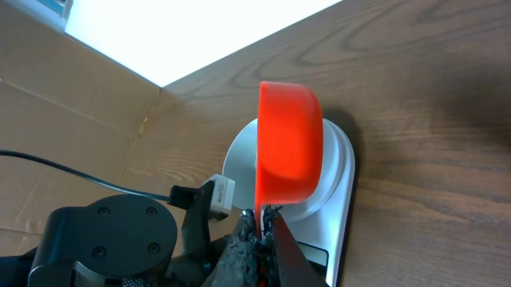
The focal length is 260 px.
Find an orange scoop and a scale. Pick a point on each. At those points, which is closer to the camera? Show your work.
Orange scoop: at (290, 118), depth ≈ 9.4 cm
Scale: at (314, 218), depth ≈ 28.7 cm
Depths: 9.4 < 28.7
Answer: orange scoop
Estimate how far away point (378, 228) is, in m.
0.258
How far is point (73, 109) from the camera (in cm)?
83.6
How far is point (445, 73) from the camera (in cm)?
27.3
